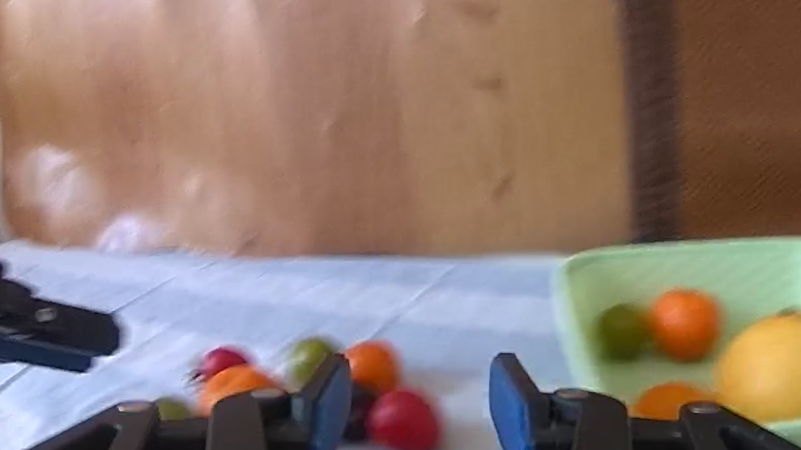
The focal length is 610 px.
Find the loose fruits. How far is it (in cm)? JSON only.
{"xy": [403, 420], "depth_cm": 23.8}
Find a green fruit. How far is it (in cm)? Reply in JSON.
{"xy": [622, 331], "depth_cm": 29.1}
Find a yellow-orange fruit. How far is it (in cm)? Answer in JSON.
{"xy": [788, 366], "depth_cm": 18.3}
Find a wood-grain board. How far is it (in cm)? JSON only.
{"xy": [302, 14], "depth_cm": 48.4}
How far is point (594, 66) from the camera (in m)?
0.416
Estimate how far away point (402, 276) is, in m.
0.472
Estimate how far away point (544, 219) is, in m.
0.470
